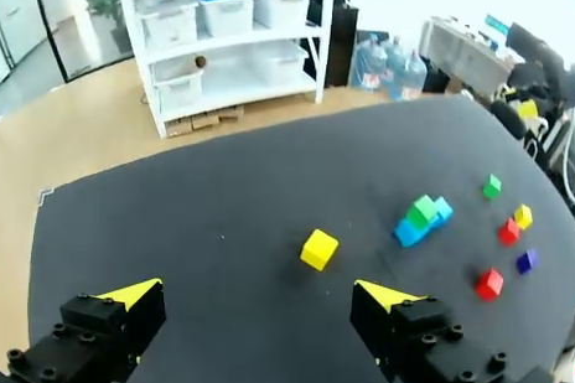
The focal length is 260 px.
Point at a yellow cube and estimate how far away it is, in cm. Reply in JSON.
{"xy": [321, 246], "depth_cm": 28.2}
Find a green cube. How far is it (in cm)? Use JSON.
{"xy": [423, 211], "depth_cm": 27.4}
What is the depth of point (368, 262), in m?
0.297
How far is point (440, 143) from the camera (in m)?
0.447
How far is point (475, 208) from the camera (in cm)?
34.0
